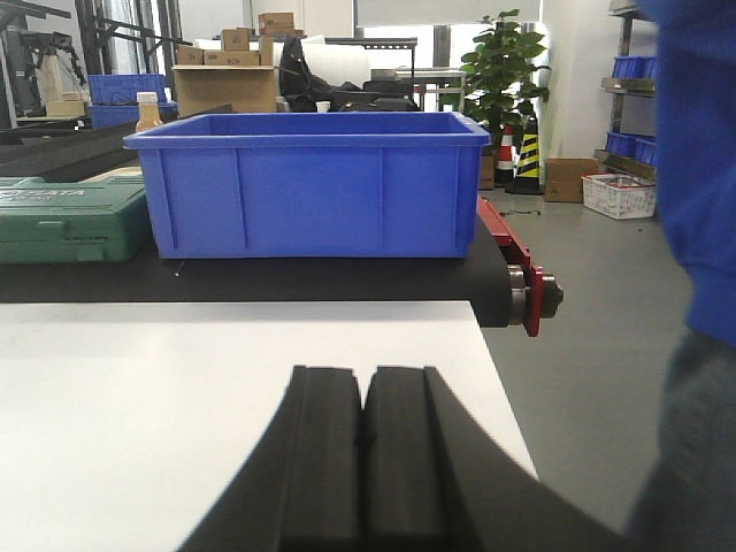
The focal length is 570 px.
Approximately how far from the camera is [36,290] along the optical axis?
2.536ft

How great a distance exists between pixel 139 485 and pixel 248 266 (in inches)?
15.52

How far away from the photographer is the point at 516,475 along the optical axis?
8.3 cm

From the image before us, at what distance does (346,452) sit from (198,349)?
0.586 meters

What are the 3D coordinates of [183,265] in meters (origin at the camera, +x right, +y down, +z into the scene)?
(-0.255, 0.011, 0.795)

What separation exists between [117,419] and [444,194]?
46.2 centimetres

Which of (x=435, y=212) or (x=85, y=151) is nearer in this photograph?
(x=435, y=212)

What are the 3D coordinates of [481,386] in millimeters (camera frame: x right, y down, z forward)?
(110, 125, 550)

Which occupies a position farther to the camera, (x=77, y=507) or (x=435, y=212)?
(x=435, y=212)

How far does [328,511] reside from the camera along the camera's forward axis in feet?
0.250

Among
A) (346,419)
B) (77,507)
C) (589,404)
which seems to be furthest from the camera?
(589,404)

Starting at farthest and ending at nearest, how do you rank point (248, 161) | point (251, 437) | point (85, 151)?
point (85, 151), point (248, 161), point (251, 437)

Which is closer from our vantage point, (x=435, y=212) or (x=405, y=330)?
(x=405, y=330)

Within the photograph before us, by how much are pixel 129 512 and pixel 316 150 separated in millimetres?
469

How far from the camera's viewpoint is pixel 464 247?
0.776 m

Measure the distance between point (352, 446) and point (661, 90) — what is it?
53.1 cm

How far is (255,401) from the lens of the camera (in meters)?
0.539

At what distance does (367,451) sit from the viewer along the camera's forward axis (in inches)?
3.54

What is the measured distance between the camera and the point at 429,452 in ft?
0.297

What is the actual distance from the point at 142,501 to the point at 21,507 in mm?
86

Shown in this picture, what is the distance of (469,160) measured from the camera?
0.733 meters

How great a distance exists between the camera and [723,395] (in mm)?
491

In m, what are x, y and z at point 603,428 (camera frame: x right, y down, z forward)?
(0.653, 0.474, 1.590)
